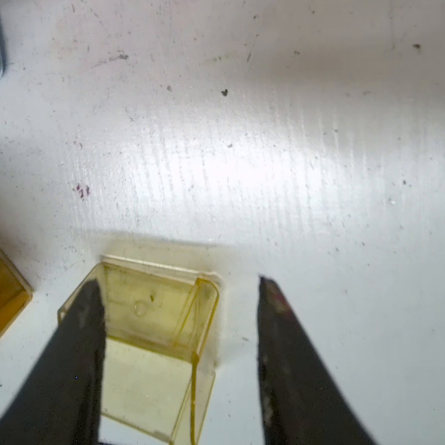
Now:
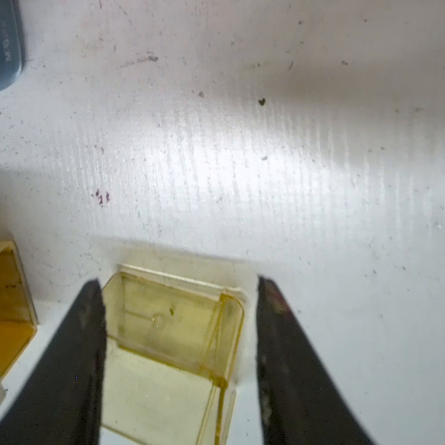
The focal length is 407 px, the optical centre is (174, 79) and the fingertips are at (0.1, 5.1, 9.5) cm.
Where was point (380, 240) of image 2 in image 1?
[339, 218]
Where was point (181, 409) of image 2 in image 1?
[163, 391]
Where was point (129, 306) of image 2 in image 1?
[112, 295]
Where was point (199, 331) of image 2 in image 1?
[177, 314]
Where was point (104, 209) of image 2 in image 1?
[85, 202]
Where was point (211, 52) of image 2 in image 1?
[177, 48]
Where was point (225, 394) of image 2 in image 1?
[198, 370]
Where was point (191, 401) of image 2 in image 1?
[172, 383]
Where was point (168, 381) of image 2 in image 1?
[151, 366]
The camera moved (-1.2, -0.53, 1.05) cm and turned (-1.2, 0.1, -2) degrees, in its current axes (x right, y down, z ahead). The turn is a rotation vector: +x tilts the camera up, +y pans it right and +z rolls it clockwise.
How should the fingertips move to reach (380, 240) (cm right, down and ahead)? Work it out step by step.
Match in image 1: (339, 218)
Lens distortion: small
With the camera's turn undone = (339, 218) rotated by (1.2, -0.1, 2) degrees = (332, 214)
Shift in x = 332 - 380 = -48 px
Pixels from centre = 332 - 174 = 158 px
Depth = (focal length · move right - pixels from centre · move ahead) / shift = (407 · (-1.2) - 158 · 1.05) / (-48) = (-488.4 - 165.9) / (-48) = -654.3 / (-48) = 13.6 cm
Right of the camera ≈ 6.9 cm
Down from the camera ≈ 5.0 cm
From the fingertips = (right, down, depth) - fingertips = (6.9, 5.0, 13.6) - (0.1, 5.1, 9.5) = (6.8, -0.1, 4.1) cm
Between the fingers? no
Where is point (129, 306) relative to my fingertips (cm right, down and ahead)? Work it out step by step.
Match in image 1: (112, 295)
Lens distortion: small
With the camera's turn undone = (112, 295) rotated by (1.2, -0.1, 2) degrees = (105, 282)
Shift in x = 105 - 129 = -24 px
Pixels from centre = 105 - 174 = -69 px
Depth = (focal length · move right - pixels from centre · move ahead) / shift = (407 · (-1.2) - (-69) · 1.05) / (-24) = (-488.4 - (-72.45)) / (-24) = -415.95 / (-24) = 17.3 cm
Right of the camera ≈ -1.9 cm
Down from the camera ≈ 9.0 cm
From the fingertips = (right, down, depth) - fingertips = (-1.9, 9.0, 17.3) - (0.1, 5.1, 9.5) = (-2.0, 3.9, 7.8) cm
Between the fingers? no
